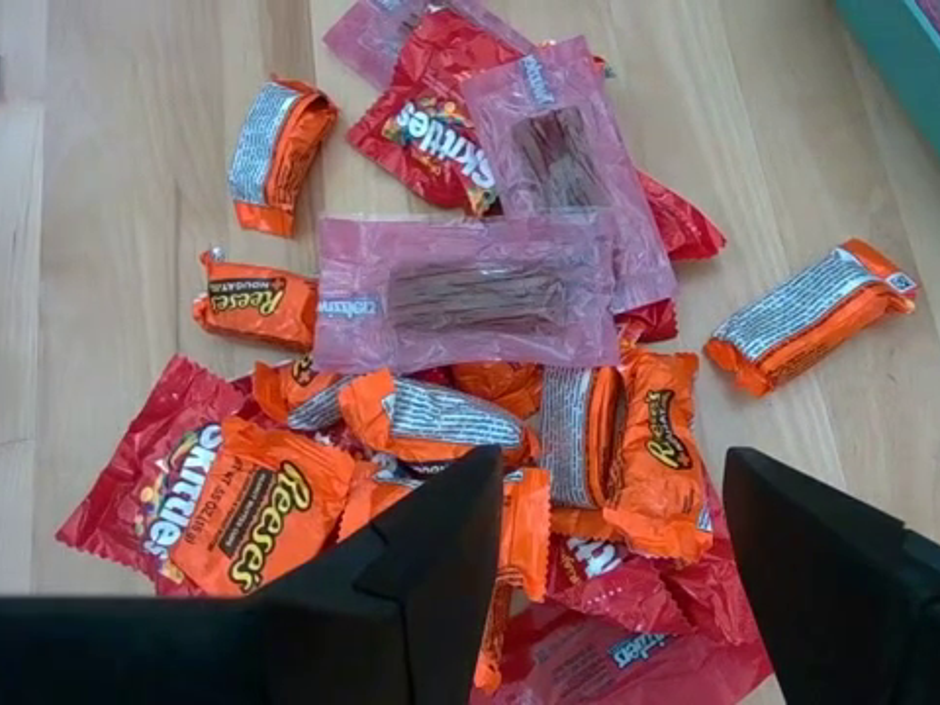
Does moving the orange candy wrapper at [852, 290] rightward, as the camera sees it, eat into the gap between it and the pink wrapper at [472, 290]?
no
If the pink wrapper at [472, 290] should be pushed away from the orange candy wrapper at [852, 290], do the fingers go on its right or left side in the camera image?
right
